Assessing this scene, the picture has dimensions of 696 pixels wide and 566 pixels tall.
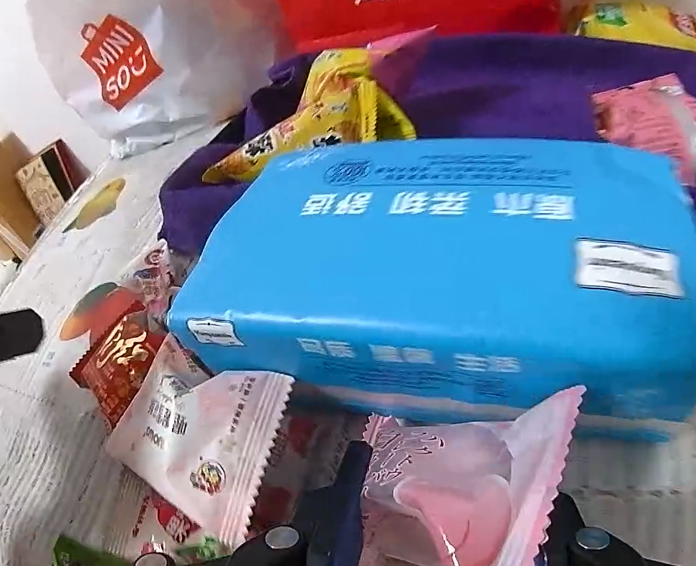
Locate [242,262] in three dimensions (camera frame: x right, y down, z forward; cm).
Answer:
(-3.1, -0.6, 12.9)

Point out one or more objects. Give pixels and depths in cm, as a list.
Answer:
- pink jelly-cup packet (472, 501): 7.8 cm
- purple cloth (543, 85): 26.8 cm
- white-and-pink snack packet (205, 436): 11.8 cm
- blue tissue pack (457, 278): 10.0 cm

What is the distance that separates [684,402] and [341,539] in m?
0.084

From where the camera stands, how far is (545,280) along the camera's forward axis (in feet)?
0.301

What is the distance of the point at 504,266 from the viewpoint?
0.320 ft

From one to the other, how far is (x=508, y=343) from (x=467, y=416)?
0.127ft

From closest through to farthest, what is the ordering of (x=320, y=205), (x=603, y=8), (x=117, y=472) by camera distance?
(x=320, y=205)
(x=117, y=472)
(x=603, y=8)

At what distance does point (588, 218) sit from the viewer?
9.9 centimetres

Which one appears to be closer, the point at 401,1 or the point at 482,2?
the point at 482,2

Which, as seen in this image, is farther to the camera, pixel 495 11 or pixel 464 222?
pixel 495 11

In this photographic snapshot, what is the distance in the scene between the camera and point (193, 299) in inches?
5.06

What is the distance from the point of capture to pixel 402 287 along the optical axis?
0.340 feet

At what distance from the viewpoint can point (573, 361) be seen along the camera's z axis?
8.3 cm

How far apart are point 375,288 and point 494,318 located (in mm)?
30

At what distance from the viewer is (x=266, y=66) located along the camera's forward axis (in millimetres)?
377

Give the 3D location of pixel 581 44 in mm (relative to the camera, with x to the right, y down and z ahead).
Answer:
(158, -183, 257)

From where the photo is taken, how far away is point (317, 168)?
0.148 meters

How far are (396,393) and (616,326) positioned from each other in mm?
62
